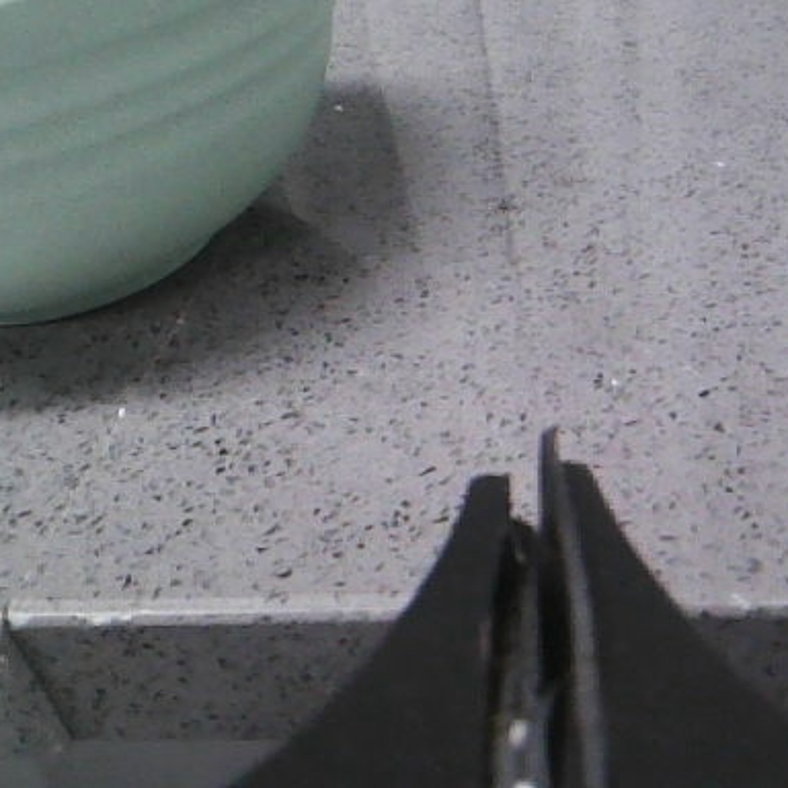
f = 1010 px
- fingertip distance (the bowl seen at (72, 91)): 0.141 m
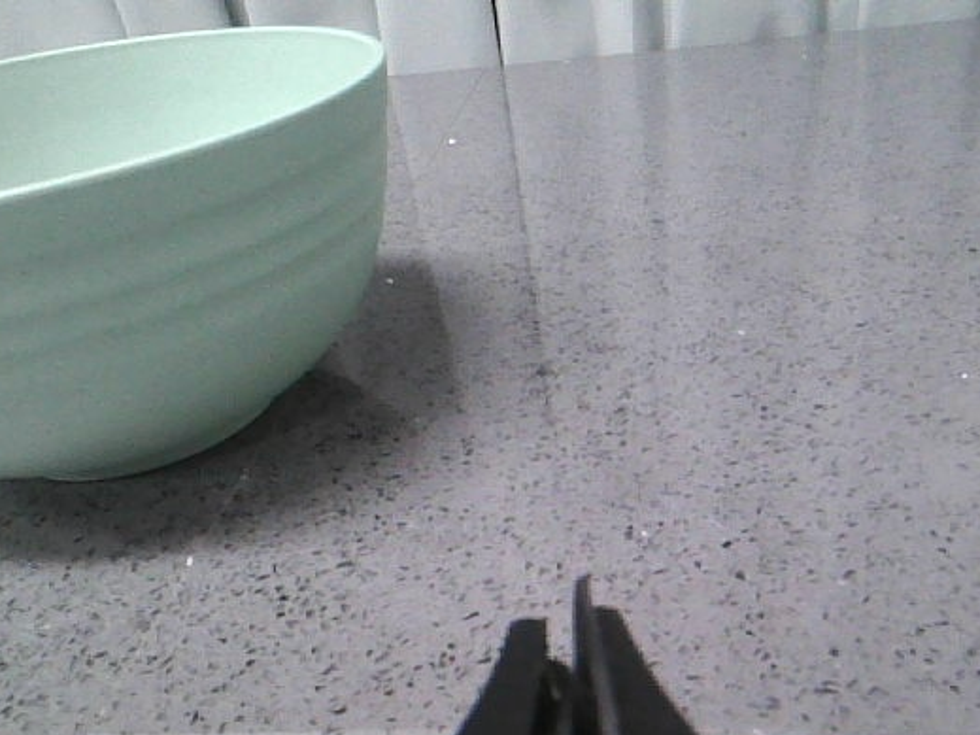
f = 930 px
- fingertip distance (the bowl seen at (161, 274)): 0.141 m
